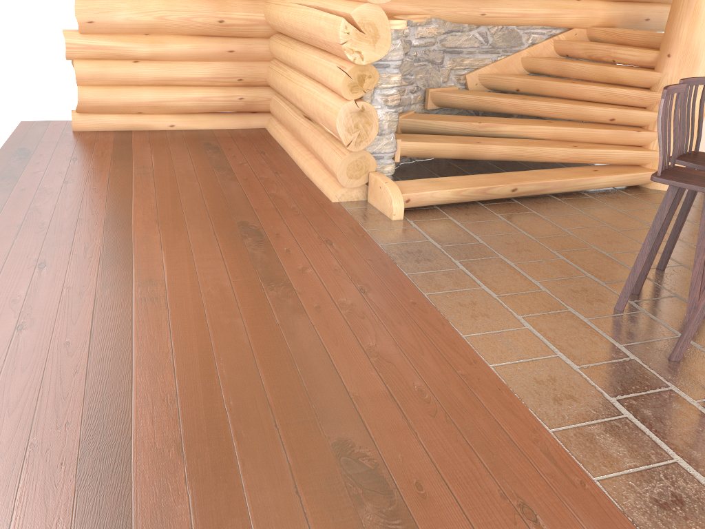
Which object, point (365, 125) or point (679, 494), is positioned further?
point (365, 125)

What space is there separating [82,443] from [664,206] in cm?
320

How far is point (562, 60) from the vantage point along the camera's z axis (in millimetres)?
6533

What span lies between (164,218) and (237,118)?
3.42 meters

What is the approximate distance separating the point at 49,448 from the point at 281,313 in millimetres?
1421

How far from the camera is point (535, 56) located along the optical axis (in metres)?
6.80

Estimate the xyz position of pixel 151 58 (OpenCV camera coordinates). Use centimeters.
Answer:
(-239, -245, 726)

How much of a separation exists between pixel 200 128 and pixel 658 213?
579 cm

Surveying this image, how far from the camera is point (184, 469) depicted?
2373 millimetres

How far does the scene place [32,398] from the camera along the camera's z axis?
272 centimetres

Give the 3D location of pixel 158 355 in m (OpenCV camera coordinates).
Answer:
(-0.98, 0.46, 3.08)

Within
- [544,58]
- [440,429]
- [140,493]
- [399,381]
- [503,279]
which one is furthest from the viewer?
[544,58]

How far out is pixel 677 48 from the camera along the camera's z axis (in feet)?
18.9

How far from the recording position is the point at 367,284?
3927 mm

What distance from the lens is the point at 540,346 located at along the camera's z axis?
3.33m

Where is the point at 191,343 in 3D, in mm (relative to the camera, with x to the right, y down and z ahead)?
(-844, 412, 3193)

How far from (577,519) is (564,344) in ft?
4.19

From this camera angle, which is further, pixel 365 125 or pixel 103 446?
pixel 365 125

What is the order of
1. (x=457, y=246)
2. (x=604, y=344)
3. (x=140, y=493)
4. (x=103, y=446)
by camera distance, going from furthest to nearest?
(x=457, y=246) > (x=604, y=344) > (x=103, y=446) > (x=140, y=493)

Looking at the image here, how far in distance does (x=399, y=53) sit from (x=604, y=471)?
3.69 m

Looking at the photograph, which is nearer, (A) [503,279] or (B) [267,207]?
(A) [503,279]

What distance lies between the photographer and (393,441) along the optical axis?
258cm

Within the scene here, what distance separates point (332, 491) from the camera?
230cm
